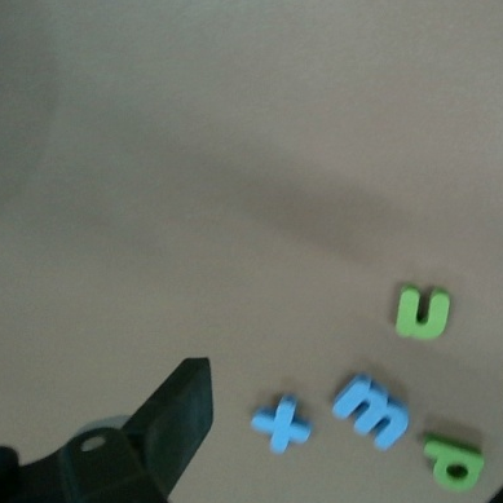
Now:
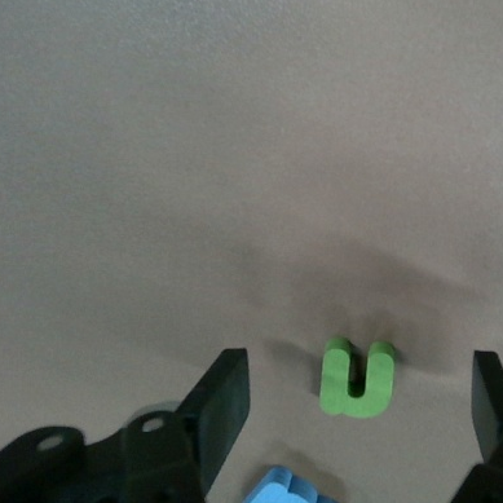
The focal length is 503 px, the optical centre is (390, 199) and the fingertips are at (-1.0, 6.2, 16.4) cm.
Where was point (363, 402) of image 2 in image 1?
[426, 328]
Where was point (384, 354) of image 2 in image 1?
[443, 296]
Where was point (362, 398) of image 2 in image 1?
[425, 326]
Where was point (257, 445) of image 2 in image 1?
[347, 357]
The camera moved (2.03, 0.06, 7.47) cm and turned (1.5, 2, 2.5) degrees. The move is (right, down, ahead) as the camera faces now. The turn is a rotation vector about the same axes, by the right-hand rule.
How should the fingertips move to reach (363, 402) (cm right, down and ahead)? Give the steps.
Same point in image 1: (426, 328)
Lens distortion: small
Corrected for the turn = (426, 328) rotated by (-1.5, -2, -2.5) degrees = (414, 341)
Shift in y = 341 - 402 = -61 px
Pixels from centre = 341 - 199 = 142 px
Depth = (focal length * move down - pixels from centre * move ahead) / shift = (503 * 0.06 - 142 * 7.47) / (-61) = (30.18 - 1060.74) / (-61) = -1030.56 / (-61) = 16.9 cm
Right of the camera = (x - centre x) * depth / focal length = (363 - 390) * 16.9 / 503 = -0.9 cm
Down from the camera = (y - centre y) * depth / focal length = (402 - 199) * 16.9 / 503 = 6.8 cm
From the fingertips = (right, down, depth) - fingertips = (-0.9, 6.8, 16.9) - (-1.0, 6.2, 16.4) = (0.1, 0.6, 0.5) cm
Would the fingertips close on that exact spot? yes
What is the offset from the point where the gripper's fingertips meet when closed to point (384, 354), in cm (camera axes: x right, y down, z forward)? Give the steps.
Same point in image 1: (443, 296)
Lens distortion: small
Corrected for the turn = (443, 296) rotated by (-1.5, -2, -2.5) degrees = (430, 307)
Shift in y = 307 - 354 = -47 px
Pixels from centre = 307 - 199 = 108 px
Depth = (focal length * move down - pixels from centre * move ahead) / shift = (503 * 0.06 - 108 * 7.47) / (-47) = (30.18 - 806.76) / (-47) = -776.58 / (-47) = 16.5 cm
Right of the camera = (x - centre x) * depth / focal length = (384 - 390) * 16.5 / 503 = -0.2 cm
Down from the camera = (y - centre y) * depth / focal length = (354 - 199) * 16.5 / 503 = 5.1 cm
From the fingertips = (right, down, depth) - fingertips = (-0.2, 5.1, 16.5) - (-1.0, 6.2, 16.4) = (0.8, -1.1, 0.1) cm
Would the fingertips close on that exact spot? maybe
